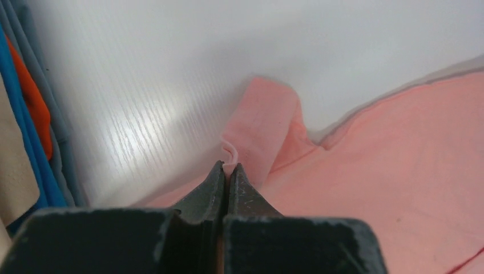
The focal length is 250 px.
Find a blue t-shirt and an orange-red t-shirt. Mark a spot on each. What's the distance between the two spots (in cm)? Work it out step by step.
Blue t-shirt: pixel (31, 148), depth ≈ 15.6 cm
Orange-red t-shirt: pixel (33, 97), depth ≈ 16.9 cm
Offset across the image ≈ 3.7 cm
Depth offset = 16.9 − 15.6 = 1.3 cm
Total distance = √(offset across the image² + depth offset²) = √(3.7² + 1.3²) = 3.9 cm
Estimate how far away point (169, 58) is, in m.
0.21
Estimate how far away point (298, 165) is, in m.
0.24
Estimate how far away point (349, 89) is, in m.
0.24
